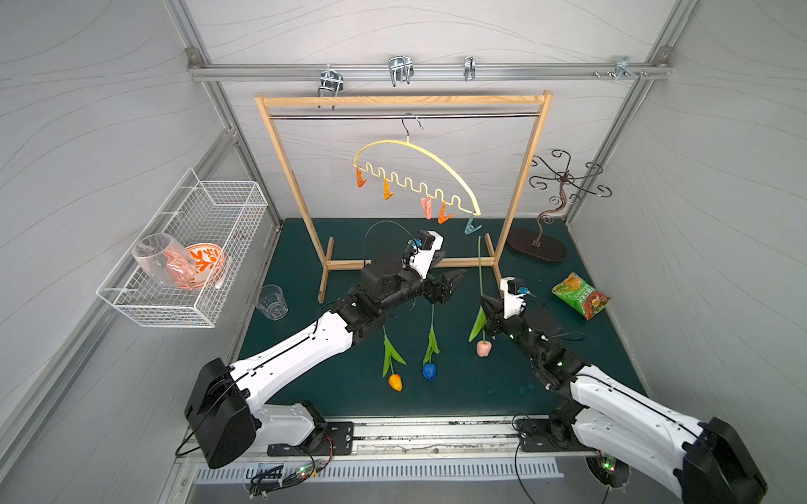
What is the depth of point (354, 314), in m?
0.548
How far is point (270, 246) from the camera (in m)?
1.220
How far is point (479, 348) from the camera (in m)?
0.816
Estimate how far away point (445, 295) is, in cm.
63.1
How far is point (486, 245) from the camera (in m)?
1.163
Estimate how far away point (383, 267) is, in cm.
54.7
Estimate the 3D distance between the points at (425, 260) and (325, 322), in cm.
21.8
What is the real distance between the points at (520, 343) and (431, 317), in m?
0.333
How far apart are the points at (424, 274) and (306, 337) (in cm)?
24.6
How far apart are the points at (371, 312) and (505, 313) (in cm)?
32.3
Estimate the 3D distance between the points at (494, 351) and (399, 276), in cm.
43.8
